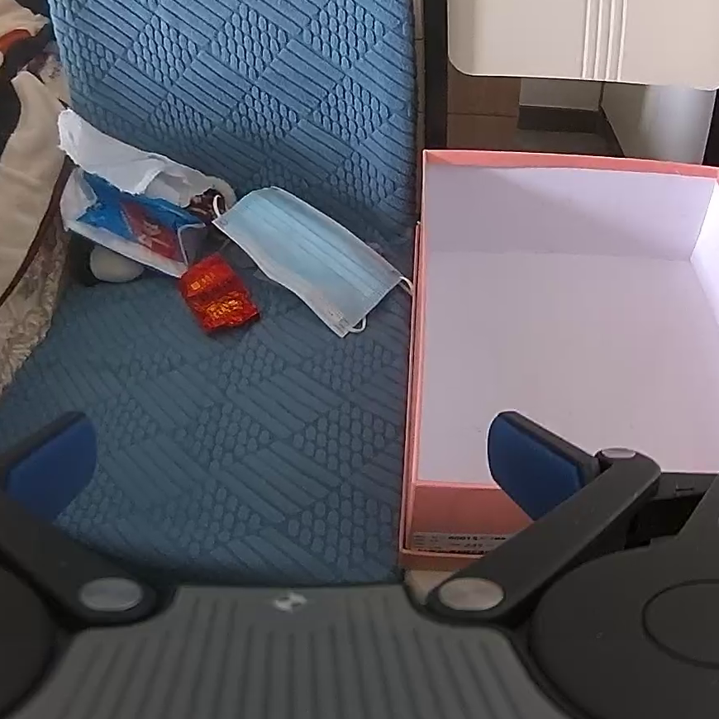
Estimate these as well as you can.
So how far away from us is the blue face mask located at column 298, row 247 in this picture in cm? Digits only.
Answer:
59.1
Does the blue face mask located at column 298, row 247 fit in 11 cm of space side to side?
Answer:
Yes
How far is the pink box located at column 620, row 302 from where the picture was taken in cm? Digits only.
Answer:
53.0
